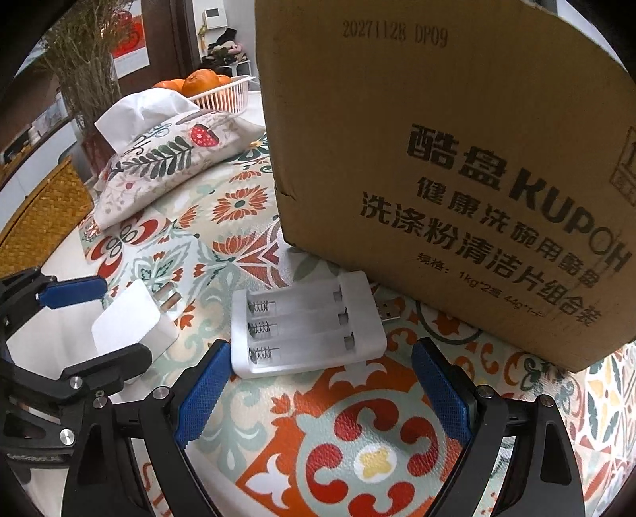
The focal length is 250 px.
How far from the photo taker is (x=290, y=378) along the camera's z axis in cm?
11.2

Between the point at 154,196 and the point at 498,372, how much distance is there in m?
0.319

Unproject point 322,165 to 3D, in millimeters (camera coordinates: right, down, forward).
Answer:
(1, -45, 95)

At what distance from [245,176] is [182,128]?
0.099 m

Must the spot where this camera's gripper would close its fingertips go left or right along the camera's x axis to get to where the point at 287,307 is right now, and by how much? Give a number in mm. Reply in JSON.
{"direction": "left", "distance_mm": 19}

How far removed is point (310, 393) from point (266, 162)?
0.231 m

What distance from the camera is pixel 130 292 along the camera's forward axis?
11.9cm

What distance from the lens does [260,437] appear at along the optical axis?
94mm

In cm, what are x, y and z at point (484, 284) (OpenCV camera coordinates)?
(7.3, 0.5, 9.2)

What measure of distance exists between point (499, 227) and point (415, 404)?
0.286ft

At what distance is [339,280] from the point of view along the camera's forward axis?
5.12 inches

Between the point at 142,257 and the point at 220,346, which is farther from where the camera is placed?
the point at 142,257

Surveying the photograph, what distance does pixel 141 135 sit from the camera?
7.30 inches

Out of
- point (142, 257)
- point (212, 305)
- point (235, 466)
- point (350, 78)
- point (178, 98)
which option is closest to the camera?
point (350, 78)

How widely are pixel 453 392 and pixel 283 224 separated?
0.404ft

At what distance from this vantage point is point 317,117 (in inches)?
3.09

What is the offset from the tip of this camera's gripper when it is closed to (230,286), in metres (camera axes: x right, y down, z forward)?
(-0.058, -0.029, 0.017)

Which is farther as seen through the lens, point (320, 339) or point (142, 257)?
point (142, 257)

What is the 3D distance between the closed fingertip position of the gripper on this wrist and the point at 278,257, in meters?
0.062

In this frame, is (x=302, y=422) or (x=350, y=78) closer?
(x=350, y=78)

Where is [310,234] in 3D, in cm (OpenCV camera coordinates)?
(-0.6, -2.2, 13.7)

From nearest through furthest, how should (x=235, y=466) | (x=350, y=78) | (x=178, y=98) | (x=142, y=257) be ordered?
(x=350, y=78) → (x=235, y=466) → (x=142, y=257) → (x=178, y=98)

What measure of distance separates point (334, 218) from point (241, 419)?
108mm

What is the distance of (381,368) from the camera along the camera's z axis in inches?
4.45

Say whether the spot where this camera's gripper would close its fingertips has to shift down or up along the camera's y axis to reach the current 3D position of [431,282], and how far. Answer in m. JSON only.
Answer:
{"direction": "up", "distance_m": 0.032}

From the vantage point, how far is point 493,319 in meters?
0.103

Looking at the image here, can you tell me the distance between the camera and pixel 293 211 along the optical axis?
0.129 metres
